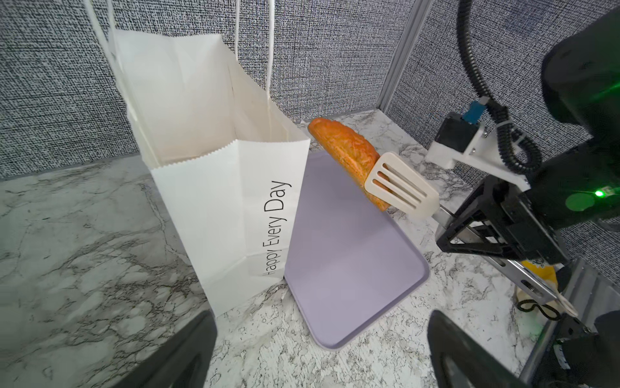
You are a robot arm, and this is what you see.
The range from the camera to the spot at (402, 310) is 37.9 cm.
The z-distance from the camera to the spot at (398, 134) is 74.8 cm.
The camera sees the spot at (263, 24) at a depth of 48.5 cm.
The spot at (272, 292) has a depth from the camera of 35.5 cm.
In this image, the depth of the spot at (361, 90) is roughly 77.8 cm.
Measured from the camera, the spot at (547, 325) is 41.3 cm away.
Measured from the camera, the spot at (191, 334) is 8.5 cm away.
